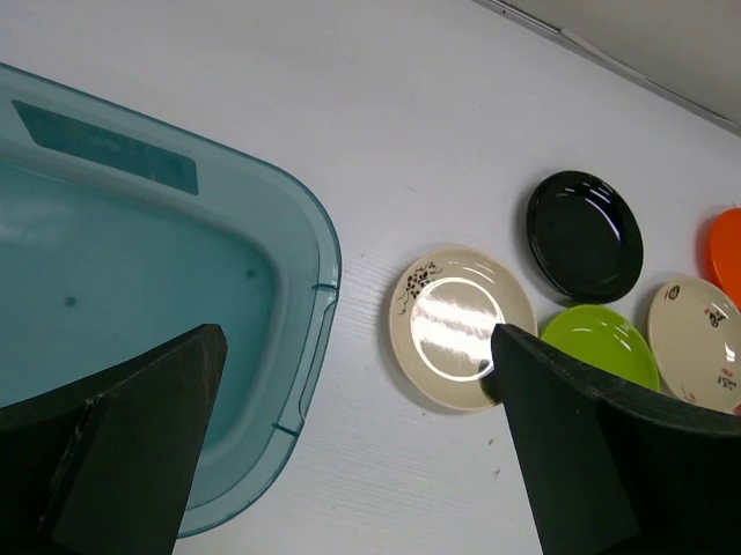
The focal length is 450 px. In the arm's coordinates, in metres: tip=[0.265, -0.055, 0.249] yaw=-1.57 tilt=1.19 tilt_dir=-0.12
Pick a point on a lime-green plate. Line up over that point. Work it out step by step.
Lime-green plate: pixel (591, 332)
Going straight down, the gripper lands at: (293, 375)
Error right in the image ≈ 0.309 m
Error up in the image ≈ 0.055 m
Image right, in the arm's axes = (cos(yaw), sin(yaw)) = (cos(-1.57), sin(-1.57)) = (0.001, -1.000)
Image up, in the arm's axes = (-sin(yaw), cos(yaw)) = (1.000, 0.001)
Move = error right × image right + error up × image up = 0.309 × (0.001, -1.000) + 0.055 × (1.000, 0.001) = (0.055, -0.309) m
New position = tip + move = (0.265, -0.055) + (0.055, -0.309) = (0.320, -0.364) m
Length of the move = √(0.055² + (-0.309)²) = 0.314 m
Lined up before the move (within 0.02 m)? 0.314 ≥ 0.02, so no
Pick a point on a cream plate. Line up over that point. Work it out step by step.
Cream plate: pixel (452, 300)
Going straight down, the gripper lands at: (293, 375)
Error right in the image ≈ 0.156 m
Error up in the image ≈ 0.080 m
Image right, in the arm's axes = (cos(yaw), sin(yaw)) = (cos(-1.57), sin(-1.57)) = (0.001, -1.000)
Image up, in the arm's axes = (-sin(yaw), cos(yaw)) = (1.000, 0.001)
Move = error right × image right + error up × image up = 0.156 × (0.001, -1.000) + 0.080 × (1.000, 0.001) = (0.080, -0.156) m
New position = tip + move = (0.265, -0.055) + (0.080, -0.156) = (0.345, -0.211) m
Length of the move = √(0.080² + (-0.156)²) = 0.175 m
Lined up before the move (within 0.02 m)? 0.175 ≥ 0.02, so no
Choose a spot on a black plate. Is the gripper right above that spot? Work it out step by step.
Black plate: pixel (585, 242)
Going straight down, the gripper lands at: (293, 375)
Error right in the image ≈ 0.318 m
Error up in the image ≈ 0.154 m
Image right, in the arm's axes = (cos(yaw), sin(yaw)) = (cos(-1.57), sin(-1.57)) = (0.001, -1.000)
Image up, in the arm's axes = (-sin(yaw), cos(yaw)) = (1.000, 0.001)
Move = error right × image right + error up × image up = 0.318 × (0.001, -1.000) + 0.154 × (1.000, 0.001) = (0.154, -0.318) m
New position = tip + move = (0.265, -0.055) + (0.154, -0.318) = (0.419, -0.373) m
Length of the move = √(0.154² + (-0.318)²) = 0.353 m
Lined up (within 0.02 m)? 0.353 ≥ 0.02, so no
